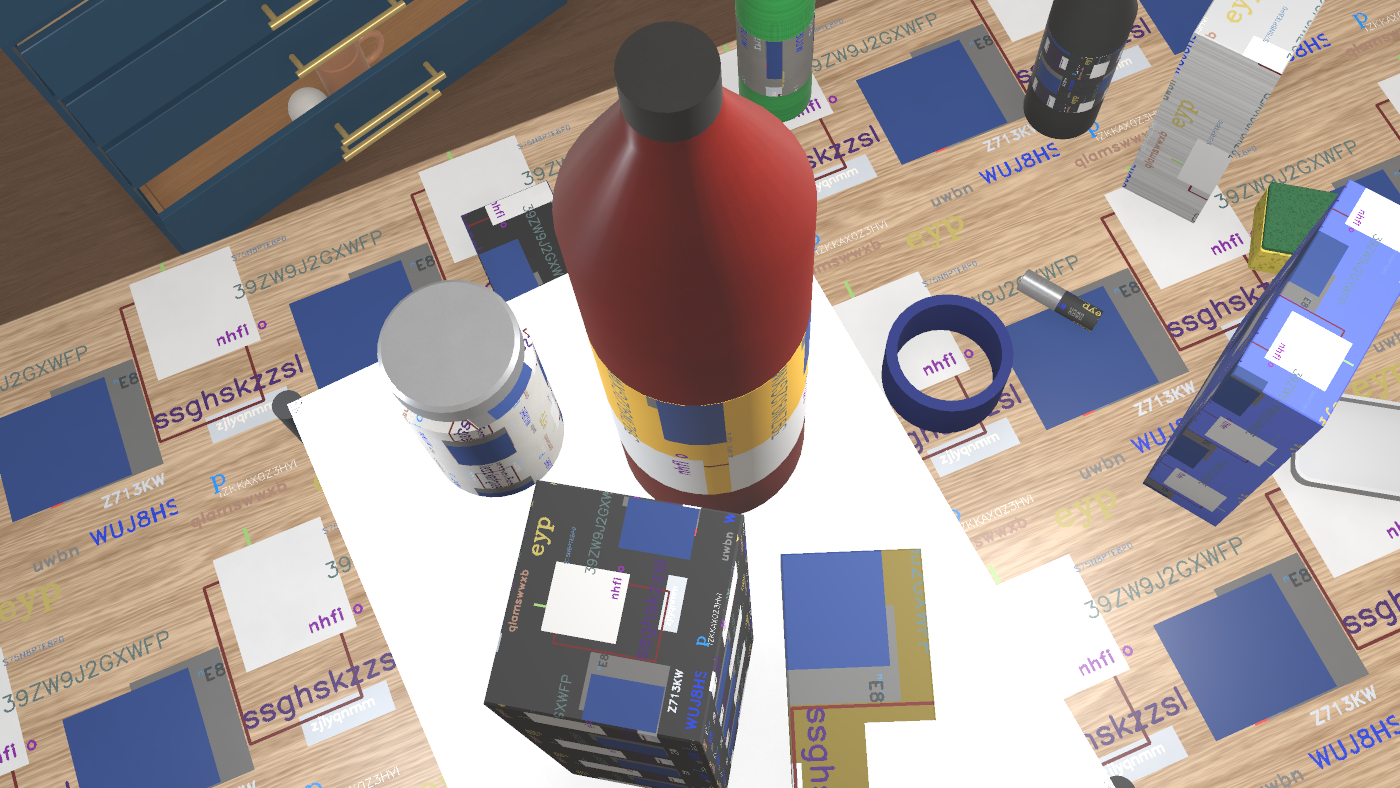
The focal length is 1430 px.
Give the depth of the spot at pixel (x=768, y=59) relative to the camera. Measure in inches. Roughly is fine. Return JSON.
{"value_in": 43}

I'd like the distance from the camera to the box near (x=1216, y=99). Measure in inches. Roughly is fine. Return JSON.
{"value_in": 39}

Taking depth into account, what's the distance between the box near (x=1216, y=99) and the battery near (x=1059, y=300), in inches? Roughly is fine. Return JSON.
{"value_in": 7}

